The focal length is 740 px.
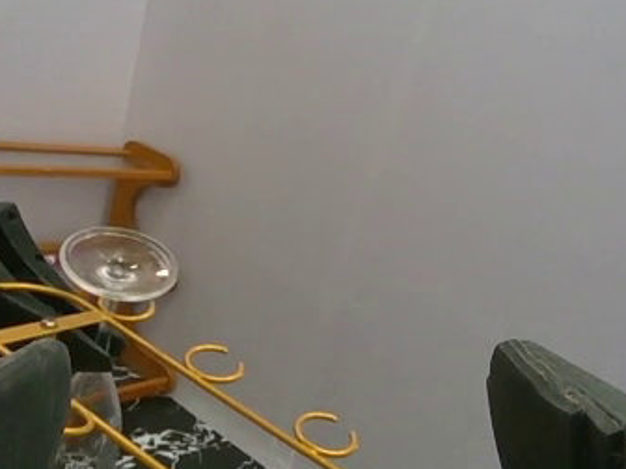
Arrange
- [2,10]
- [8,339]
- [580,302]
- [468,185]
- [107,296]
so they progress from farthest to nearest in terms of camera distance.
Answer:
[2,10], [468,185], [580,302], [107,296], [8,339]

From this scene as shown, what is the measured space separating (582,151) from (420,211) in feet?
0.582

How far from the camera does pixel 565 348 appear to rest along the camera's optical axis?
0.706m

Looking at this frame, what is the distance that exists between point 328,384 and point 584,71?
0.440m

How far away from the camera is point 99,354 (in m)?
0.448

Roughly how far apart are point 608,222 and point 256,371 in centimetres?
46.1

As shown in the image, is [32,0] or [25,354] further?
[32,0]

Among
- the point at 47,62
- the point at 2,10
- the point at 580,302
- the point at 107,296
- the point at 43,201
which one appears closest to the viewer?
the point at 107,296

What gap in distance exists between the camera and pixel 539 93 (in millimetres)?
702

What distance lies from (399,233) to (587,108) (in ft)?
0.759

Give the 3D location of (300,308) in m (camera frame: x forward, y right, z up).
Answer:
(0.877, -0.014, -0.089)

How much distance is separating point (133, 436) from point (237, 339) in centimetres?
17.3

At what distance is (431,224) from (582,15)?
0.811ft

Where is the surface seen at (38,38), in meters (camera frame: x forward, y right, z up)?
(0.859, -0.318, 0.227)

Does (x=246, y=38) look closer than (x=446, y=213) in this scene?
No

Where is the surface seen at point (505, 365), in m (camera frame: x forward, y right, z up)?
(0.137, 0.037, -0.025)

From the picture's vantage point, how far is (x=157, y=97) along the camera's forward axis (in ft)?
3.194

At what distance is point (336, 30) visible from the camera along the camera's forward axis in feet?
2.687

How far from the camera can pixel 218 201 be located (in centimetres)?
93.5

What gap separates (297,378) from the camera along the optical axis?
88.6cm

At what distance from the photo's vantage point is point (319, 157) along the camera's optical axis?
2.784 ft

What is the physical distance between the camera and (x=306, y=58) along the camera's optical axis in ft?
2.771

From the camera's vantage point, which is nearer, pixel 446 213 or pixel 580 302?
pixel 580 302
